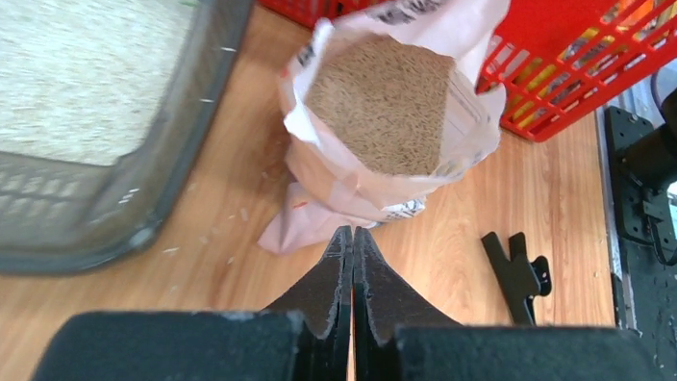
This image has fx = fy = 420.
**Fingertips to the litter box at pixel column 44, row 215: how far, in meters?**
0.205 meters

**What is the remaining forward travel for the fingers to reach the red basket at pixel column 641, row 20, in meters?**
0.226 meters

**The red basket at pixel column 641, row 20, left of the hand or right of it?**
Right

